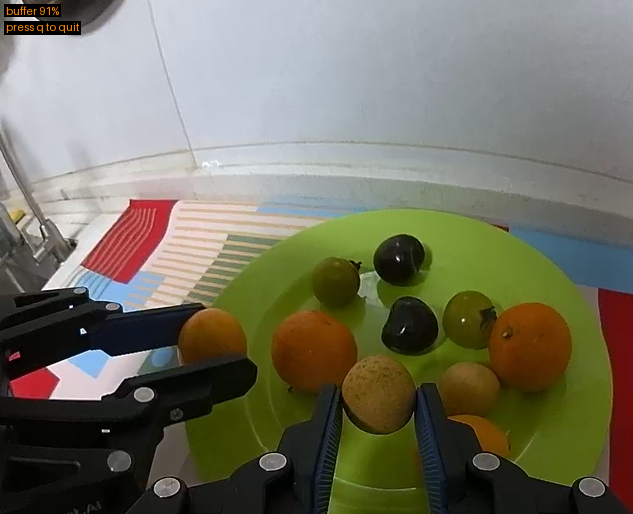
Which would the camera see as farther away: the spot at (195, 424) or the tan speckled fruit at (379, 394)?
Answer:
spot at (195, 424)
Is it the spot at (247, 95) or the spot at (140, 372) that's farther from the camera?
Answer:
spot at (247, 95)
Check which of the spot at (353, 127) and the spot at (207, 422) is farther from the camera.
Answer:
spot at (353, 127)
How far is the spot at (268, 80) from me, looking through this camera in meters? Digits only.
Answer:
0.236
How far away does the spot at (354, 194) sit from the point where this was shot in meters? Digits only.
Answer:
0.255
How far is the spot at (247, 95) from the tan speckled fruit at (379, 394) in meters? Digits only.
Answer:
0.235
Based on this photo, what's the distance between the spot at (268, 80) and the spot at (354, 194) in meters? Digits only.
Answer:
0.107
